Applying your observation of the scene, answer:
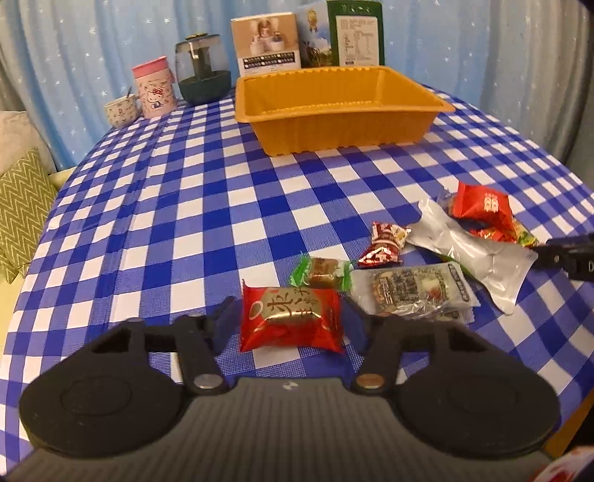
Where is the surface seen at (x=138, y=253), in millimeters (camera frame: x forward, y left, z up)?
(233, 141, -18)

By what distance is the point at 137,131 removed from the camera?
1.633 feet

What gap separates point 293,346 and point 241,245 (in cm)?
10.1

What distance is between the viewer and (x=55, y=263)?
0.763 ft

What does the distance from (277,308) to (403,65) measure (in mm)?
940

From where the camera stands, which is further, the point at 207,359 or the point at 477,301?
the point at 477,301

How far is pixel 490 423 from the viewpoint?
36 millimetres

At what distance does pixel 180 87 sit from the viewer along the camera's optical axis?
539mm

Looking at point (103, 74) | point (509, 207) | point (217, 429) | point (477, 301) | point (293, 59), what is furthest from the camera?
point (103, 74)

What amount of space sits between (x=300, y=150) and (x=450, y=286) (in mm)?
237

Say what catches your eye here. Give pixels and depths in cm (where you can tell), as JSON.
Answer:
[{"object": "empty orange plastic tray", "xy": [408, 92], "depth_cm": 35.9}, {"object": "silver pouch", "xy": [467, 248], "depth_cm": 17.5}, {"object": "dark pot", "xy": [202, 70], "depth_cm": 53.0}, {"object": "green candy", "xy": [320, 274], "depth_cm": 18.4}, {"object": "clear-wrapped snack", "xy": [412, 289]}]

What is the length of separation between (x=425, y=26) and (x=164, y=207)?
3.083 ft

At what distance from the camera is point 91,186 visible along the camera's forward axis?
1.131ft

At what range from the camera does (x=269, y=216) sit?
0.833ft

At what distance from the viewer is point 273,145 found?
12.25 inches

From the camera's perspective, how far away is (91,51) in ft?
2.056

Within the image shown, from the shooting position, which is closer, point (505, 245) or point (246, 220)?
point (505, 245)

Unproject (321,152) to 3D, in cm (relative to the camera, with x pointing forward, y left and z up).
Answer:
(32.8, -3.9, 10.0)
